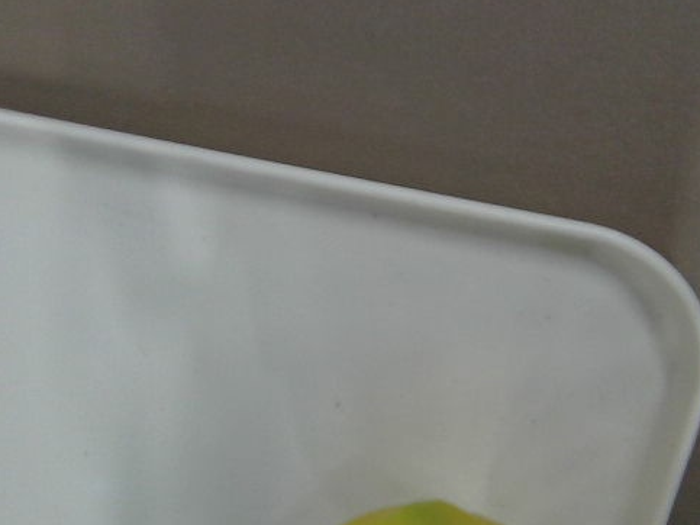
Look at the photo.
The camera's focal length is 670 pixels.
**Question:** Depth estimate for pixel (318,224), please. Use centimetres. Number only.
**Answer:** 17

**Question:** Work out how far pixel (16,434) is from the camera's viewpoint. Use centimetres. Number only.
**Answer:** 21

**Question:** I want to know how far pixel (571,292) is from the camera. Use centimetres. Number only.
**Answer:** 16

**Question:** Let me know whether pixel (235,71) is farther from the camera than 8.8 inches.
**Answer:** no

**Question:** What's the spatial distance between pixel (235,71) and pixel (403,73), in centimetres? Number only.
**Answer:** 4

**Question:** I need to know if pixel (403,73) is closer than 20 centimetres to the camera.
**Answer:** yes

